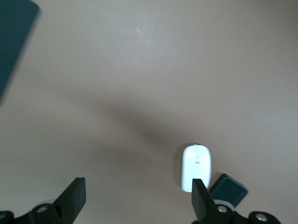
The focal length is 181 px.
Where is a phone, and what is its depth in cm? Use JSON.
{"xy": [228, 189], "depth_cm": 40.4}
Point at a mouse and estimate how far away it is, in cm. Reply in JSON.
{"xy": [196, 167], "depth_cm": 37.7}
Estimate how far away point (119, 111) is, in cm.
36.4
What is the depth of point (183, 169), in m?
0.384
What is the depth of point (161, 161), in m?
0.395
